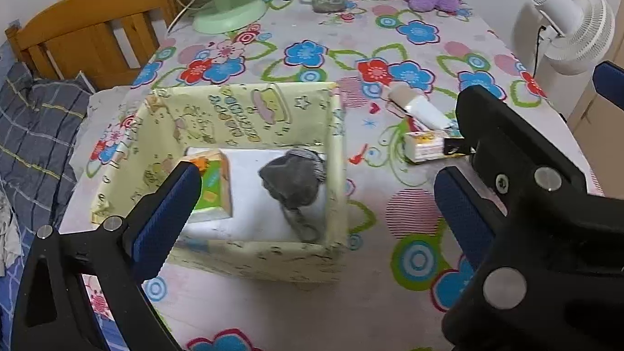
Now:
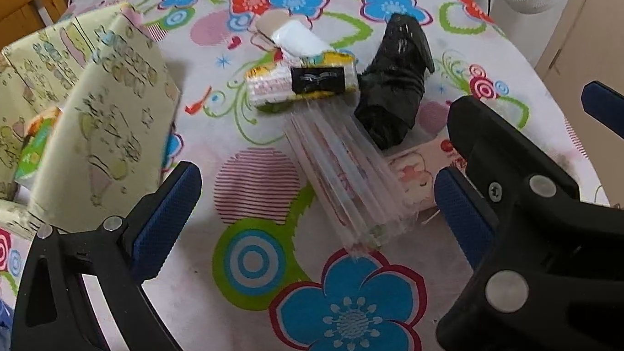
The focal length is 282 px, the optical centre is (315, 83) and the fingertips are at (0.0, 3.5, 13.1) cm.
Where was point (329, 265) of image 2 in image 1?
[461, 259]
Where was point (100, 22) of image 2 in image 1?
[304, 93]
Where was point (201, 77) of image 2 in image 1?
[354, 134]
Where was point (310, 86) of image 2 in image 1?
[453, 151]
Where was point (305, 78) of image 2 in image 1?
[451, 146]
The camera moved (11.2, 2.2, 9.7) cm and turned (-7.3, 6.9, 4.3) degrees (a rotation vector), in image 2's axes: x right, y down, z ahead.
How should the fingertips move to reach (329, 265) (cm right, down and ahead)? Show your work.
Same point in image 1: (461, 259)
Lens distortion: too large to triangulate
Depth ≈ 13.5 cm
Right of the camera ≈ 0.8 cm
Down from the camera ≈ 10.2 cm
Offset = (right, down, depth) - fingertips = (0.8, 10.2, 13.5) - (0.0, 3.5, 13.1) = (0.8, 6.7, 0.4) cm
Between the fingers? no
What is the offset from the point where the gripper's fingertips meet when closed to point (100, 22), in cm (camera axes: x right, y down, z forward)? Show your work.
Same point in image 1: (304, 93)
Lens distortion: too large to triangulate
Depth ≈ 15.4 cm
Right of the camera ≈ -15.3 cm
Down from the camera ≈ -4.3 cm
Offset = (right, down, depth) - fingertips = (-15.3, -4.3, 15.4) - (0.0, 3.5, 13.1) = (-15.3, -7.8, 2.3) cm
Between the fingers? no
